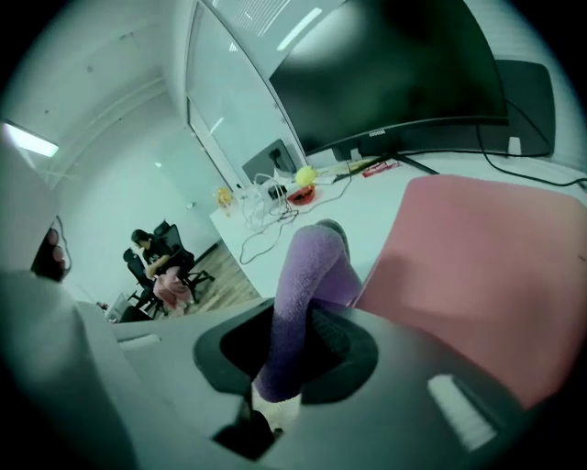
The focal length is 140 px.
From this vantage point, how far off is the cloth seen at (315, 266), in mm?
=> 91
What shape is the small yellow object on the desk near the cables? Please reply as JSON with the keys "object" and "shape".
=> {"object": "small yellow object", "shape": "round"}
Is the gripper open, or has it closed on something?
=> Closed on a fuzzy purple item
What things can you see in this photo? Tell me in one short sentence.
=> There is a large monitor, a white desk with tangled cables and small objects, a pink flat item, a fuzzy purple item at the gripper, and a person on an office chair.
